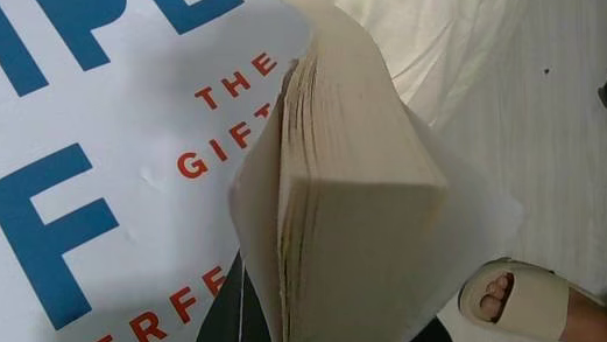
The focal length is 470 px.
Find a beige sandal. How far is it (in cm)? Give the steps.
Position in the image: (534, 313)
Edges: (522, 335), (540, 266)
Apparent size = √((540 − 522)² + (335 − 266)²) = 71 px
Actual size ≈ 10.4 cm
Depth = focal length × actual size ÷ apparent size = 470 × 10.4 ÷ 71 = 68.8 cm
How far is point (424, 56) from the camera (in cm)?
22.2
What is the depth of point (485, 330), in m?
0.687
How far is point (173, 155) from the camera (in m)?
0.128
